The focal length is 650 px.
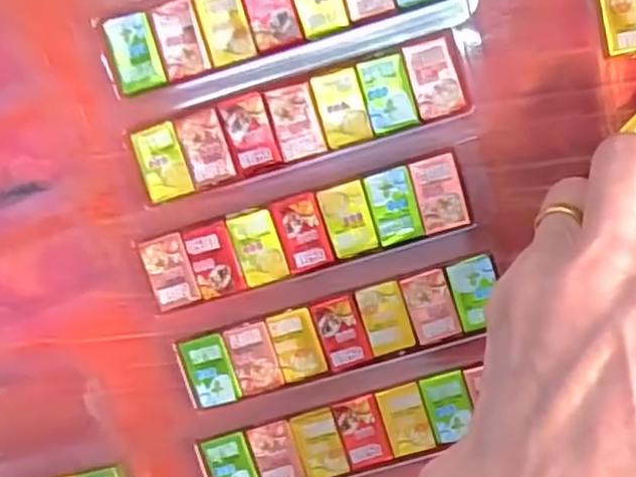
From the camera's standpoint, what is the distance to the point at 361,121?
23.5cm

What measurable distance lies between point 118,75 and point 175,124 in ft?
0.086

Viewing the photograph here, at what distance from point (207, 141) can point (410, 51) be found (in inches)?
3.10

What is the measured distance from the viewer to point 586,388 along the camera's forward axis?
0.158 m

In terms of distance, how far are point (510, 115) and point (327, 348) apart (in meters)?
0.106

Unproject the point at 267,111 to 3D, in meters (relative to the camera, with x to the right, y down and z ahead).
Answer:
(-0.015, -0.043, 0.245)

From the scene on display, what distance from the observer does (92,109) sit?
0.265m

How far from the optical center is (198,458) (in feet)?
0.832

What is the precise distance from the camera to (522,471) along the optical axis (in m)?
0.167

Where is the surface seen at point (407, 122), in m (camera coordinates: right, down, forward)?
(0.033, -0.041, 0.232)

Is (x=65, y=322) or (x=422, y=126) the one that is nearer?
(x=422, y=126)

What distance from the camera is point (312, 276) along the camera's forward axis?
24.1 centimetres

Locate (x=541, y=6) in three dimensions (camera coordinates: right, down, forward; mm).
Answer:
(78, -81, 224)

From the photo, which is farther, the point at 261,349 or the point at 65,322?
the point at 65,322

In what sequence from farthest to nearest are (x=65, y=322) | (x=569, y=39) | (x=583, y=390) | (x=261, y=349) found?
1. (x=65, y=322)
2. (x=261, y=349)
3. (x=569, y=39)
4. (x=583, y=390)

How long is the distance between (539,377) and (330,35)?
141 millimetres

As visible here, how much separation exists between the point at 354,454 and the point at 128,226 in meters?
0.118

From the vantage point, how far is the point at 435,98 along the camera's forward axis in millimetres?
228

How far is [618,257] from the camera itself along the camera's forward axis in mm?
158

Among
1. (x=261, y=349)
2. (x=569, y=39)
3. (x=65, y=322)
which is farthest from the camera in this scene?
(x=65, y=322)

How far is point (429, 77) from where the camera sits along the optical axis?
228mm

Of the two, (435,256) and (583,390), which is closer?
(583,390)

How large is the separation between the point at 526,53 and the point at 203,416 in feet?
0.579
